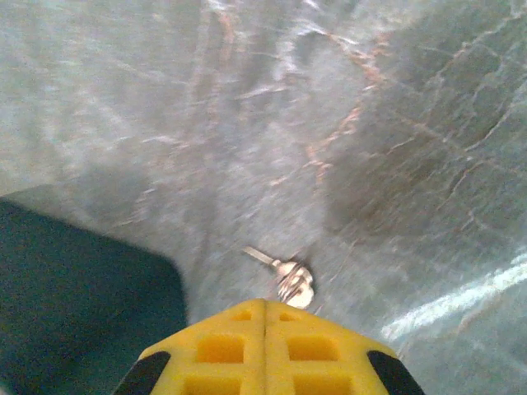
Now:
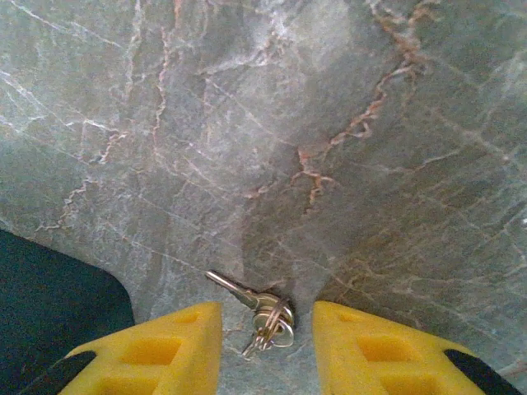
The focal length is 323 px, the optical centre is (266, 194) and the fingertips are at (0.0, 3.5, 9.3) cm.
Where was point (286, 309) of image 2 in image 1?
[304, 274]
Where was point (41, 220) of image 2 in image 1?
[118, 218]
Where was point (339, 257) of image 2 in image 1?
[342, 226]
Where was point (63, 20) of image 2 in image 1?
[148, 70]
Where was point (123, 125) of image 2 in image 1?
[185, 138]
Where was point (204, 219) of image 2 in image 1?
[241, 205]
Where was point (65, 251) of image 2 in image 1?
[135, 241]
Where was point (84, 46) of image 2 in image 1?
[160, 86]
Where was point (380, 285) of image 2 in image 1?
[374, 245]
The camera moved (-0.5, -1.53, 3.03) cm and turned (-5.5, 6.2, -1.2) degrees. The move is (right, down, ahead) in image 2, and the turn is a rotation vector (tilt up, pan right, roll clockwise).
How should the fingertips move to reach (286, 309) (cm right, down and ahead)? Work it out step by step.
Same point in image 1: (304, 274)
Lens distortion: small
Without the rotation = (304, 274) rotated by (5.5, -6.2, 1.2) degrees = (267, 242)
Disparity in y = 242 − 309 = -67 px
Pixels from centre = 242 − 194 = 48 px
Depth = (focal length × move down − pixels from centre × move ahead) / disparity = (323 × (-1.53) − 48 × 3.03) / (-67) = (-494.19 − 145.44) / (-67) = -639.63 / (-67) = 9.5 cm
Right of the camera = (x − centre x) × depth / focal length = (286 − 266) × 9.5 / 323 = 0.6 cm
Down from the camera = (y − centre y) × depth / focal length = (309 − 194) × 9.5 / 323 = 3.4 cm
Offset = (right, down, depth) − fingertips = (0.6, 3.4, 9.5) − (0.0, 3.5, 9.3) = (0.6, -0.1, 0.2) cm
Between the fingers? yes
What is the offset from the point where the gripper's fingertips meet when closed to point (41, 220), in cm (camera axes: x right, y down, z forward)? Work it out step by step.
Same point in image 1: (118, 218)
Lens distortion: small
Without the rotation = (118, 218) rotated by (5.5, -6.2, 1.2) degrees = (74, 184)
Disparity in y = 184 − 220 = -36 px
Pixels from centre = 184 − 194 = -10 px
Depth = (focal length × move down − pixels from centre × move ahead) / disparity = (323 × (-1.53) − (-10) × 3.03) / (-36) = (-494.19 − (-30.3)) / (-36) = -463.89 / (-36) = 12.9 cm
Right of the camera = (x − centre x) × depth / focal length = (41 − 266) × 12.9 / 323 = -9.0 cm
Down from the camera = (y − centre y) × depth / focal length = (220 − 194) × 12.9 / 323 = 1.0 cm
Offset = (right, down, depth) − fingertips = (-9.0, 1.0, 12.9) − (0.0, 3.5, 9.3) = (-9.0, -2.5, 3.6) cm
Between the fingers? no
